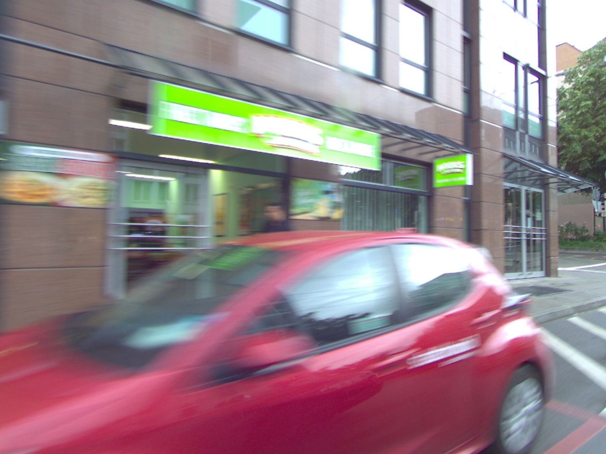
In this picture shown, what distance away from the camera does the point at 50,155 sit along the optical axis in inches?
189

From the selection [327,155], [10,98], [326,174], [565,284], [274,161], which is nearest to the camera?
[10,98]

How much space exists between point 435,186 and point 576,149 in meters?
25.1

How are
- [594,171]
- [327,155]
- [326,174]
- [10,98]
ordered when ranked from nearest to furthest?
[10,98], [327,155], [326,174], [594,171]

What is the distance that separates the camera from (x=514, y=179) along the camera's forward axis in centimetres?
1067

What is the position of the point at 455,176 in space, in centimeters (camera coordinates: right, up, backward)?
(310, 98, -817)

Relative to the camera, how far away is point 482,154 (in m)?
9.69

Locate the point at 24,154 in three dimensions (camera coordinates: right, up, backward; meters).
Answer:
(-2.98, 0.75, -4.63)

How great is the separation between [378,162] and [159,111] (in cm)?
470

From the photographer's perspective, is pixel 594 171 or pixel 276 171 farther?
pixel 594 171

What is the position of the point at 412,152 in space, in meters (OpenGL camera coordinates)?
(2.22, 1.46, -8.17)

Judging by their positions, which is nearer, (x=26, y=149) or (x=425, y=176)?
(x=26, y=149)

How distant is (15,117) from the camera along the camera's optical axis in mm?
4587

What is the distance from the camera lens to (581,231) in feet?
104

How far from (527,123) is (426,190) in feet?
16.3

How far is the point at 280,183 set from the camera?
6.74 metres

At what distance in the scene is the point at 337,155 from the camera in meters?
6.26

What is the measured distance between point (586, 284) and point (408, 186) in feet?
17.9

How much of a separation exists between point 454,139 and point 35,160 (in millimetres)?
7270

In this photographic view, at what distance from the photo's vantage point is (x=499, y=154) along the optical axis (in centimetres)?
1008

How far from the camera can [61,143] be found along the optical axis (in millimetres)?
4851

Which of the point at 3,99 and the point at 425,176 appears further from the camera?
the point at 425,176

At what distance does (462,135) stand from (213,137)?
6189 millimetres
